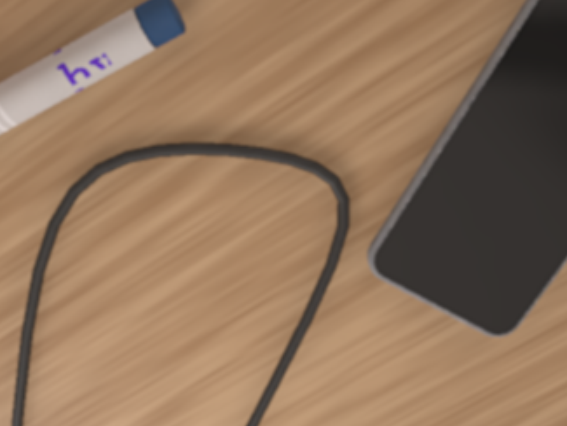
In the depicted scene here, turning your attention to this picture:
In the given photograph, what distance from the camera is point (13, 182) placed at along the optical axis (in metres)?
0.329

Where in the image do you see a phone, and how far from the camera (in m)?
[550,130], 0.322 m

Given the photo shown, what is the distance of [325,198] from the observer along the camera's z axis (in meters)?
0.336

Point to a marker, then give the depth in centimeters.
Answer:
(49, 81), 30.2 centimeters

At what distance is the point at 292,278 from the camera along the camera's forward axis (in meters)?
0.346

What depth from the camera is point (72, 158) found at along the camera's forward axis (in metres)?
0.327

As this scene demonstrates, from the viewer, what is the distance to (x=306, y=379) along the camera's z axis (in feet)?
1.182

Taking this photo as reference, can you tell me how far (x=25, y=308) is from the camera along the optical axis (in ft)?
1.135

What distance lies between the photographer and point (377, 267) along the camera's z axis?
33.7cm

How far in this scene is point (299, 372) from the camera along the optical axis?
359 millimetres
